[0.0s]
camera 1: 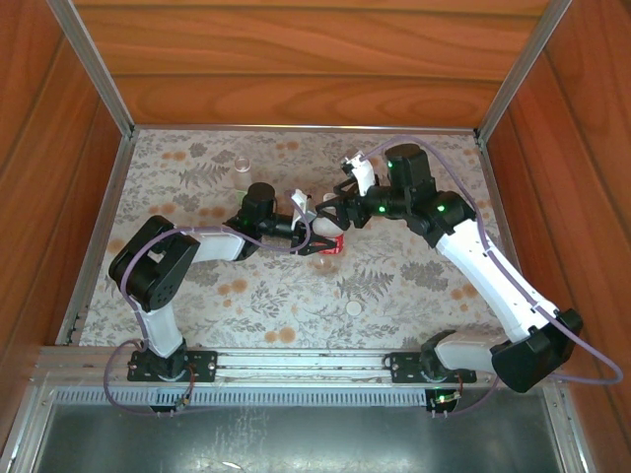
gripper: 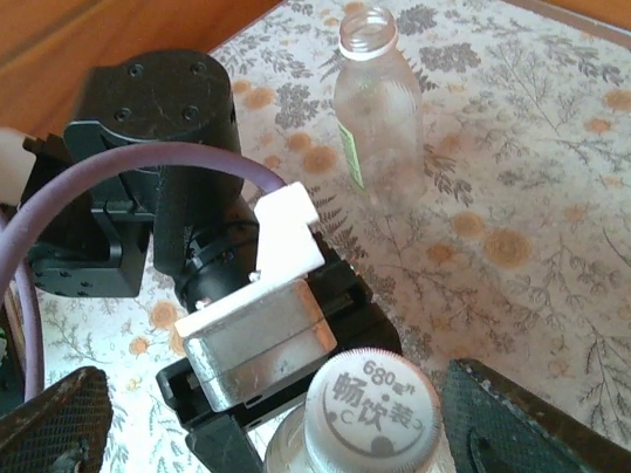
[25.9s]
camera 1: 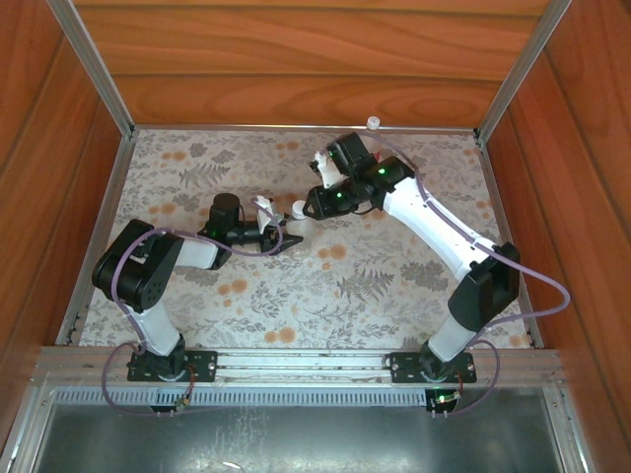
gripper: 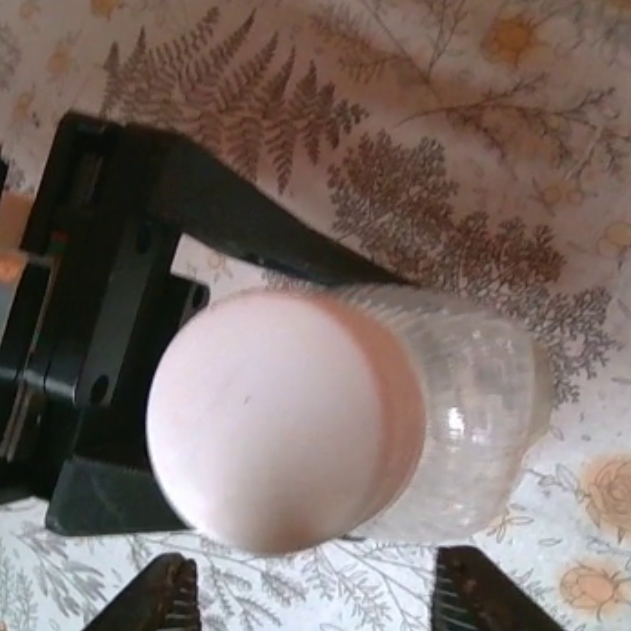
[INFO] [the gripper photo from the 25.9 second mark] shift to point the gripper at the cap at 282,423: Left: 0.5 cm, up: 1.6 cm
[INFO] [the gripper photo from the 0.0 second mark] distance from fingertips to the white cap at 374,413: 2.2 cm
